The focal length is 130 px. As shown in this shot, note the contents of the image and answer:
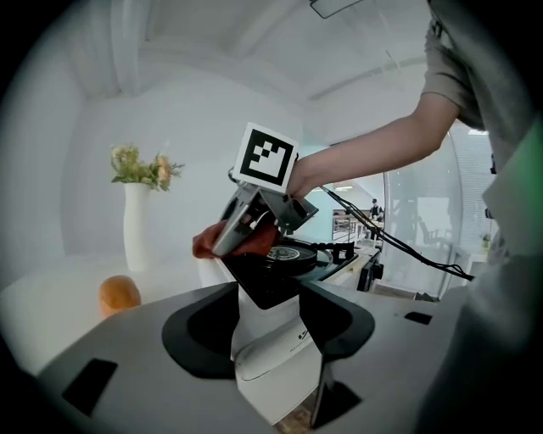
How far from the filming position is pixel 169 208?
2.535 feet

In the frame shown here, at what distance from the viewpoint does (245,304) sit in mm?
106

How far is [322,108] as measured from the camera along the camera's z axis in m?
1.94

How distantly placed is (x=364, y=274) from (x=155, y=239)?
1.11 metres

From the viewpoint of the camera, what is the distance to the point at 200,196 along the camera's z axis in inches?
35.88

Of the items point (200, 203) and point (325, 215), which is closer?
point (200, 203)

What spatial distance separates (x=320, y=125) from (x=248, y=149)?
2599 millimetres

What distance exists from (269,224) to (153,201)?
97.1 cm

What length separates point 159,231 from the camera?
2.408ft

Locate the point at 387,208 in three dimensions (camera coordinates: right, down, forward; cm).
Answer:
(169.0, -16.4, 151.1)

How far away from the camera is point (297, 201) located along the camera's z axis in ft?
0.68

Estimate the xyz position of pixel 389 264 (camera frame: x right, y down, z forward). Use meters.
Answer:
(1.755, 0.689, 1.474)

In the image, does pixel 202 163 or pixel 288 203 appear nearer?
pixel 288 203

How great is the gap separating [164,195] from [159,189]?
23.90 inches

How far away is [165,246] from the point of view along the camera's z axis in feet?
2.48

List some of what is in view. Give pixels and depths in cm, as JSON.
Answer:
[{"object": "cloth", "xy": [252, 242], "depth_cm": 19.1}]

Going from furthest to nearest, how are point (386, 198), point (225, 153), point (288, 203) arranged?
point (386, 198) → point (225, 153) → point (288, 203)

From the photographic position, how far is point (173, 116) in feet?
2.30
